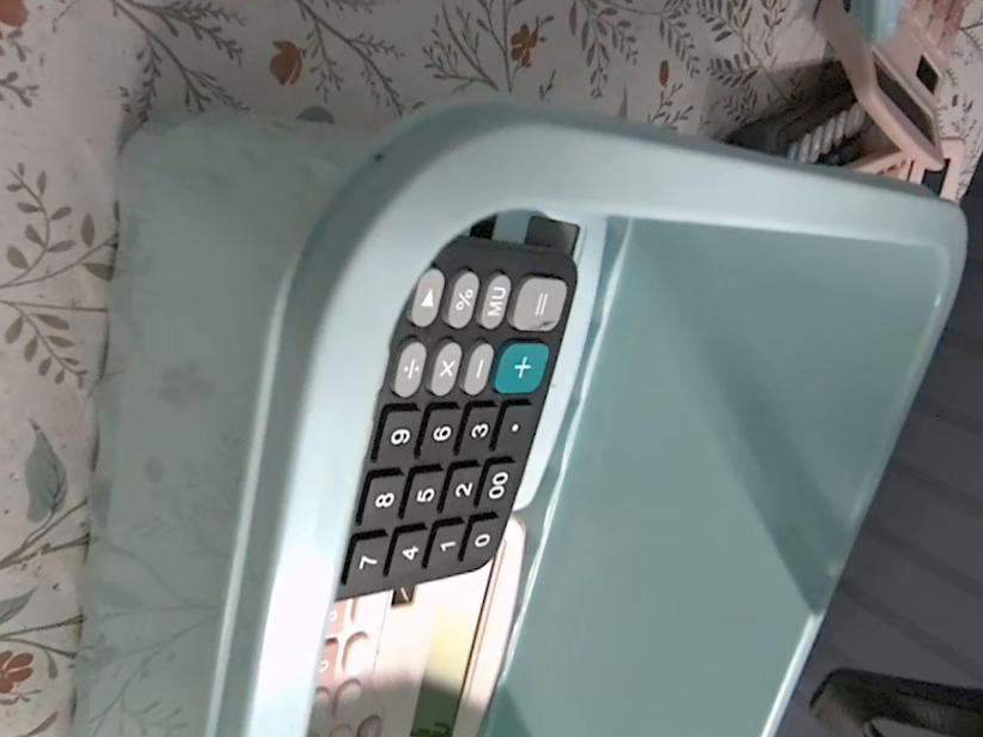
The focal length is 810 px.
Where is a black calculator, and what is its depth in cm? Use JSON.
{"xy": [478, 327], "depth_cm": 25.4}
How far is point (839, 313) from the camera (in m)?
0.246
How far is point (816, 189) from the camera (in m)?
0.159
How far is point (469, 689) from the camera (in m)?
0.341
